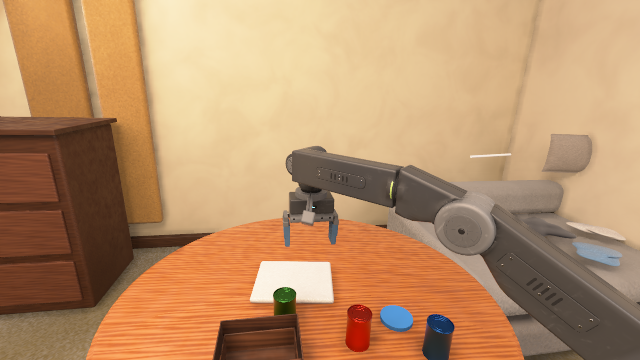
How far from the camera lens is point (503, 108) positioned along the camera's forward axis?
2.865 metres

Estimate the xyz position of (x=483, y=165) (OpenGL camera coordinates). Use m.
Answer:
(1.657, 0.147, -3.012)

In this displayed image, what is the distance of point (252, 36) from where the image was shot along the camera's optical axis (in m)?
2.339

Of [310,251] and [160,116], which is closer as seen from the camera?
[310,251]

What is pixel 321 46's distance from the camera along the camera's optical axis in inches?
96.11

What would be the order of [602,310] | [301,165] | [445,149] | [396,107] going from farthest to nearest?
[445,149], [396,107], [301,165], [602,310]

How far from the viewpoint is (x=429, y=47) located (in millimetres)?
2584

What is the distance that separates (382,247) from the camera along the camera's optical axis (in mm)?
1216

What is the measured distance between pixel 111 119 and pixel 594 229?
3.414m

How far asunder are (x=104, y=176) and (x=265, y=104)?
1278mm

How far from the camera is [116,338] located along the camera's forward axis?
743 millimetres

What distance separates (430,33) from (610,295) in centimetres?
268.7

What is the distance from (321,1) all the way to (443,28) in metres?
1.077

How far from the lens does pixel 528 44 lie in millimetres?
2720

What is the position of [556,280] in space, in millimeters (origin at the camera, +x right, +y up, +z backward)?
(280, -119, -352)

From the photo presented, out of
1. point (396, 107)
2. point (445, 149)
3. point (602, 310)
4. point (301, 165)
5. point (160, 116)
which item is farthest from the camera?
point (445, 149)

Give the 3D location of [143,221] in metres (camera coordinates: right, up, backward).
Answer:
(-1.497, -0.352, -2.522)

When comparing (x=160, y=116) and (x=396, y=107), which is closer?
(x=160, y=116)

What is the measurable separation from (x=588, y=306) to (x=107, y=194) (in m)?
2.500

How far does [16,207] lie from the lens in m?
1.664

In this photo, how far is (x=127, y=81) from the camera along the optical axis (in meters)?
2.202

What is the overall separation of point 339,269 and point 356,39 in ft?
6.766

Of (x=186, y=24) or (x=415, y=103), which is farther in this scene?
(x=415, y=103)
